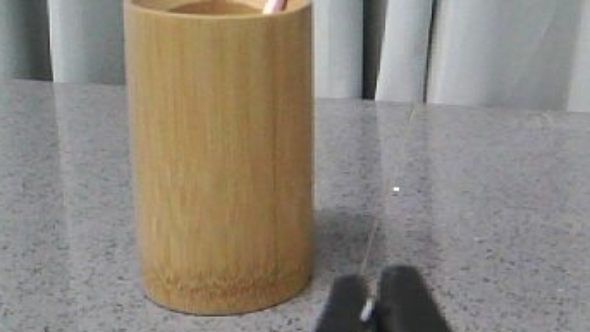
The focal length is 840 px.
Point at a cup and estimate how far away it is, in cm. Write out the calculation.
Location: (217, 71)
Edges: (131, 153), (312, 148)
Apparent size = √((312 − 131)² + (153 − 148)²) = 181 px
Physical size ≈ 7.5 cm
Depth = focal length × physical size ÷ apparent size = 840 × 7.5 ÷ 181 = 34.8 cm
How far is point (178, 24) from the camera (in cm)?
32.3
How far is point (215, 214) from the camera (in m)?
0.342
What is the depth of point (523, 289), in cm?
38.9
